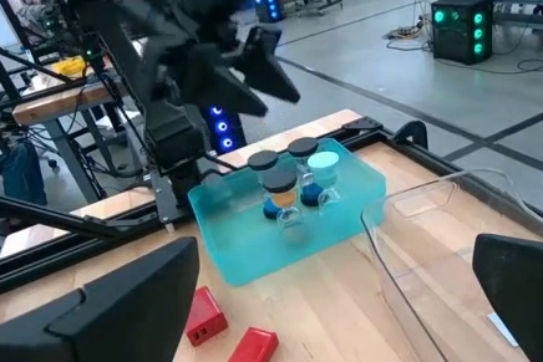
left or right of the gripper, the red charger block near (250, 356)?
left
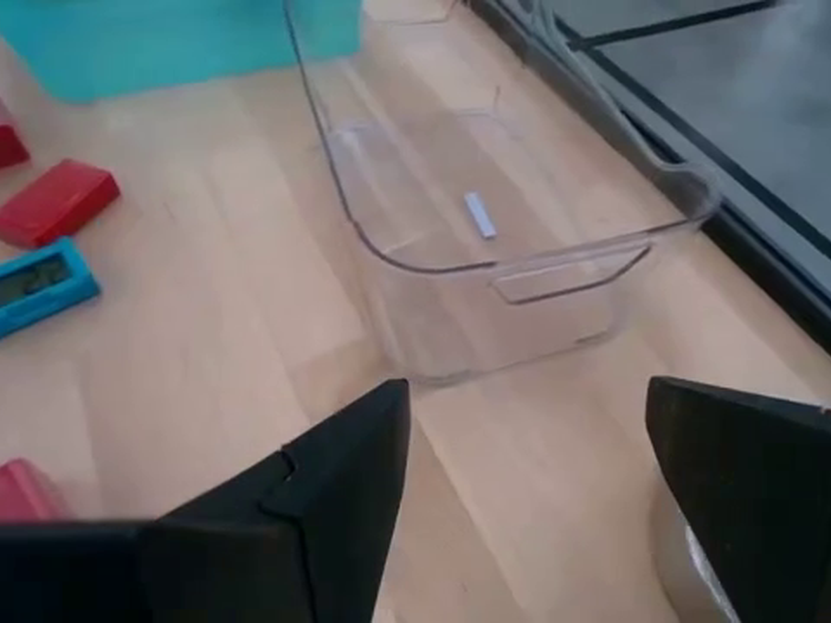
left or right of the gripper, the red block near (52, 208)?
left
